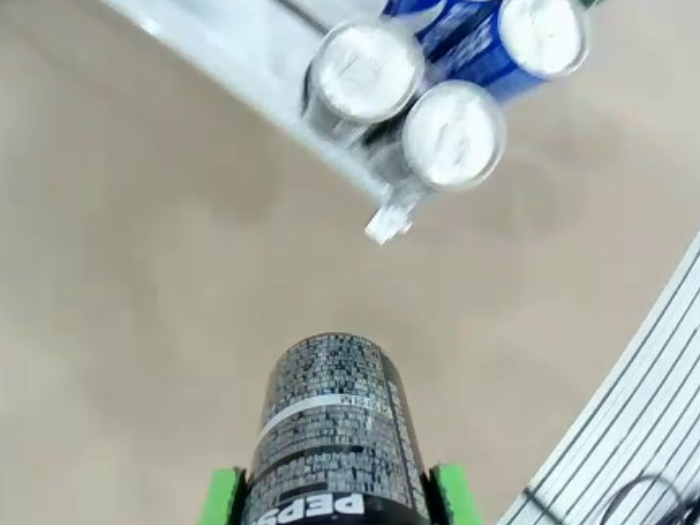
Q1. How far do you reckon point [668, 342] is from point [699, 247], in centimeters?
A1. Best guess: 12.1 cm.

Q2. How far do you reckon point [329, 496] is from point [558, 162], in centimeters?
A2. Best guess: 38.3 cm.

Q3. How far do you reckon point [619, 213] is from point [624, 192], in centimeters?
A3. Best guess: 1.8 cm.

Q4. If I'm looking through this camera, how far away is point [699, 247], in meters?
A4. The camera is 0.611 m from point [699, 247].

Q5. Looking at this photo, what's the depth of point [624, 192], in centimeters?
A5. About 44.3 cm from the camera.

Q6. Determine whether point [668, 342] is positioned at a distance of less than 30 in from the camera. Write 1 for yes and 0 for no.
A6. 1

